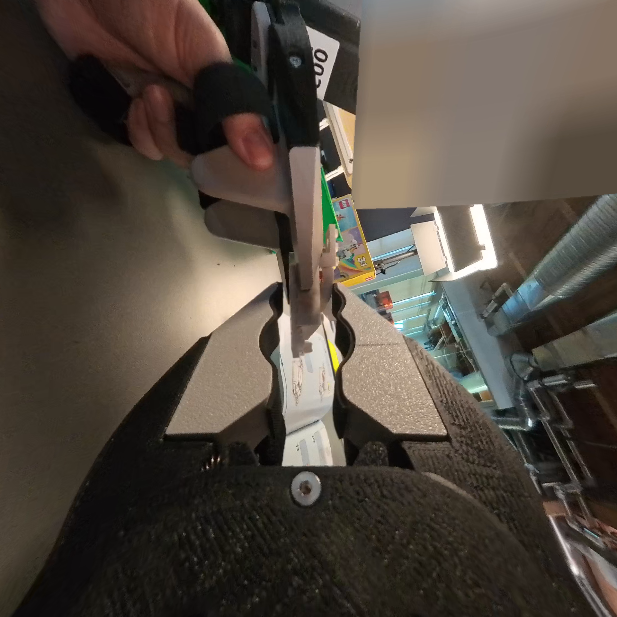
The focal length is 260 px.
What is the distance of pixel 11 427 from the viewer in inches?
3.07

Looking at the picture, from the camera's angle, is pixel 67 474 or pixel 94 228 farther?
pixel 94 228

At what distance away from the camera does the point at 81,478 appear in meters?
0.090

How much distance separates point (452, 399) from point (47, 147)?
185 mm

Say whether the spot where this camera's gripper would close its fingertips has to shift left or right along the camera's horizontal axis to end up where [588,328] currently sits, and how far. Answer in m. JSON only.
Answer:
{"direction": "right", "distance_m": 2.738}

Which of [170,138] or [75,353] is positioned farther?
[170,138]

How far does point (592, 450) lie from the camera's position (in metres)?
3.523

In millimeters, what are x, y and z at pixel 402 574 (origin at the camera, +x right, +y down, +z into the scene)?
(15, 41, 40)

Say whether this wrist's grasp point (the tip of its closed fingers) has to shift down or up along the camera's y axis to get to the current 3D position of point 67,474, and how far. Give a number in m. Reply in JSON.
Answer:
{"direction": "down", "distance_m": 0.070}

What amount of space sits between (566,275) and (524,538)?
3.497m

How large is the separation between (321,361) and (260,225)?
0.221 metres

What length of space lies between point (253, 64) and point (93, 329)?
167 millimetres

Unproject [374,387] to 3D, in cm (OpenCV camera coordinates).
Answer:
(1.9, 2.3, 7.5)

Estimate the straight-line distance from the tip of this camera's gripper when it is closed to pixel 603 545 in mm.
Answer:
5171

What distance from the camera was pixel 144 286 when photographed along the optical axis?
141 millimetres

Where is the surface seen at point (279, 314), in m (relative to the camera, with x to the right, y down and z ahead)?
(-0.014, 0.003, 0.124)

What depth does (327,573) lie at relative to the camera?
0.040 meters

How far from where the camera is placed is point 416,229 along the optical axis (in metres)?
0.854

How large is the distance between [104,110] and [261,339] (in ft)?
0.494

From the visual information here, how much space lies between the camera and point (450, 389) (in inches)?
2.93

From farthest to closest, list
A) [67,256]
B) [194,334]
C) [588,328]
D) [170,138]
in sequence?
[588,328], [194,334], [170,138], [67,256]

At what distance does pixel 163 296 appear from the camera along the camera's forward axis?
0.152 m

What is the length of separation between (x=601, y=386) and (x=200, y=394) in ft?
15.302

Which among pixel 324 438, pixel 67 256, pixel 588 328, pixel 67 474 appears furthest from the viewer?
pixel 588 328

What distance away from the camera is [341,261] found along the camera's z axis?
541 mm

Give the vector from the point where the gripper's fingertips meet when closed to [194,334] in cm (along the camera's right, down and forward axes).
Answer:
(-7.4, 3.0, 1.5)
